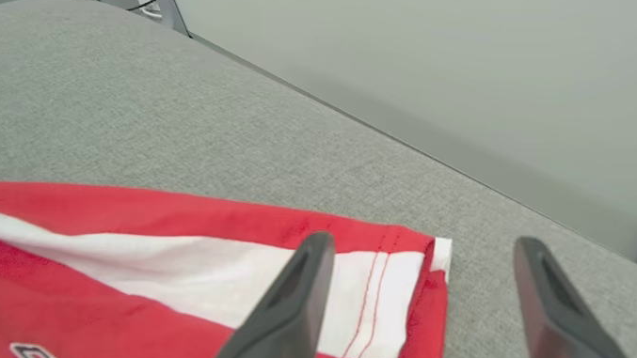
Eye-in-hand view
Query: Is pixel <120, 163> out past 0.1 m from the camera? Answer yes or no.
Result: yes
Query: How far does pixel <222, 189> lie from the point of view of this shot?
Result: 0.261 m
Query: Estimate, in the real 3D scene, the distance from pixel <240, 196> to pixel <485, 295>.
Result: 0.135 m
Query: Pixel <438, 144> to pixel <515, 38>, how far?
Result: 0.188 m
